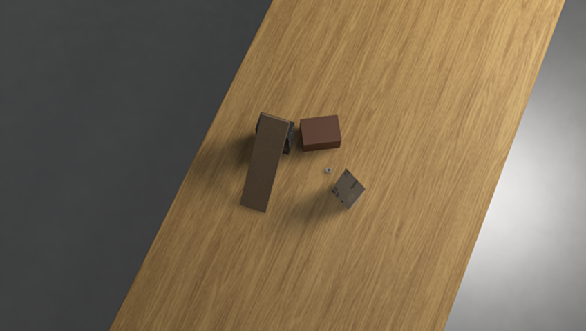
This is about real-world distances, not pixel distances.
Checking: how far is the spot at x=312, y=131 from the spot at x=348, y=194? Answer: approximately 130 millimetres
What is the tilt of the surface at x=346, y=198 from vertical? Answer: approximately 15°
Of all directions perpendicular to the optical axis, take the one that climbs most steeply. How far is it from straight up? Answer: approximately 75°
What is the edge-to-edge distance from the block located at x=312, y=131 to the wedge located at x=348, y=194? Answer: approximately 64 millimetres
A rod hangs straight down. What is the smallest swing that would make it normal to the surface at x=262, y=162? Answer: approximately 43°
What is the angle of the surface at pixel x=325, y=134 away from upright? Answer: approximately 90°
